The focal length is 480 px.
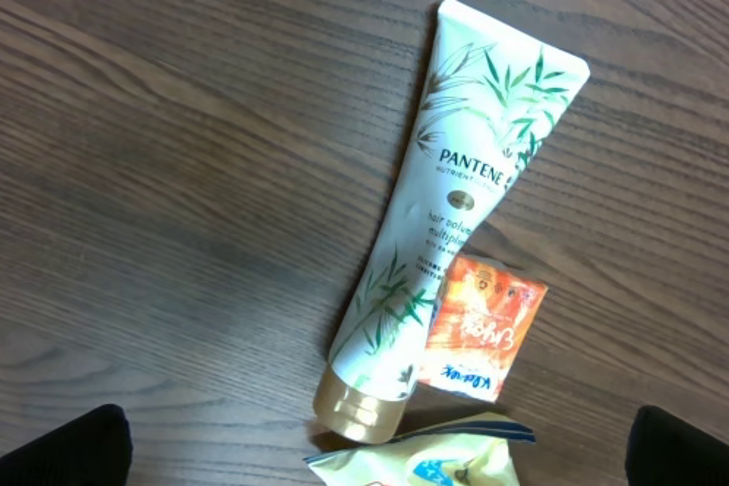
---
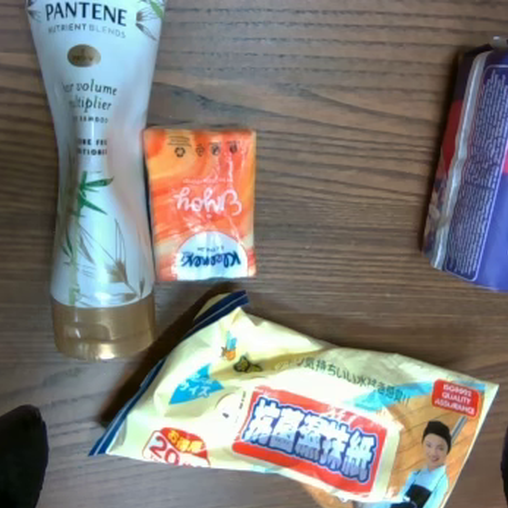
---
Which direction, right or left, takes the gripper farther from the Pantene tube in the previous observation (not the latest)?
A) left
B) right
A
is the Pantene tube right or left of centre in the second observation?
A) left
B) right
A
